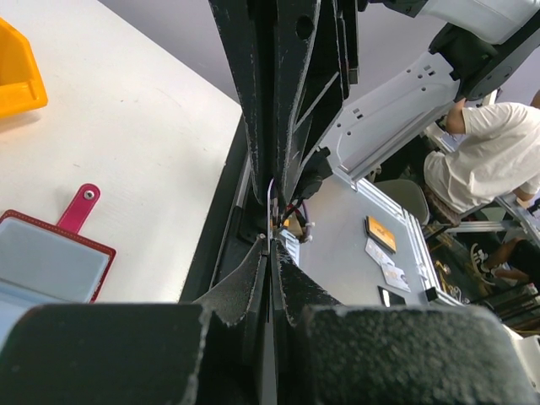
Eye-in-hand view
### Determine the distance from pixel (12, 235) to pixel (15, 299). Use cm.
6.0

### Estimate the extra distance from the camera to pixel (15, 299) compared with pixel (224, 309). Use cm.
19.5

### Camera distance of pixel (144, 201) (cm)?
41.6

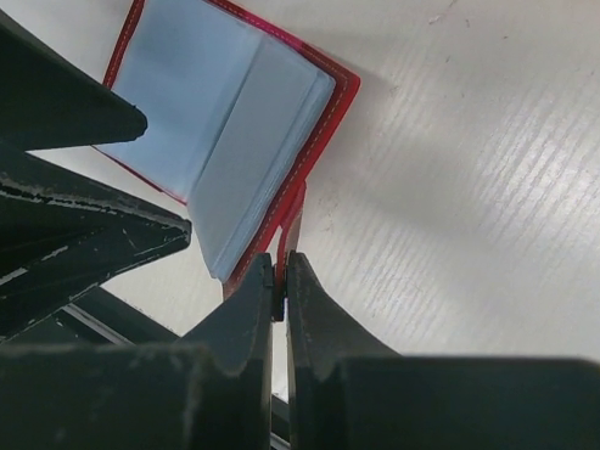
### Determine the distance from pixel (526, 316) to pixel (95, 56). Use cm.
25.4

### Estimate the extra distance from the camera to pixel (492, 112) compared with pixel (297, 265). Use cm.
7.3

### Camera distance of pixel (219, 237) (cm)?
19.6

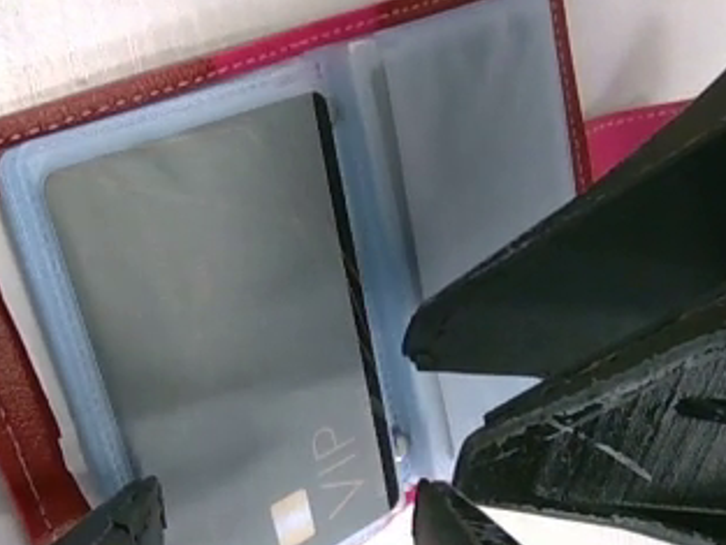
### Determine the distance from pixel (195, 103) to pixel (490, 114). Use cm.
7.3

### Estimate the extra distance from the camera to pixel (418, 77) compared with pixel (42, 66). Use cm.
4.9

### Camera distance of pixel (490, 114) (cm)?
20.4

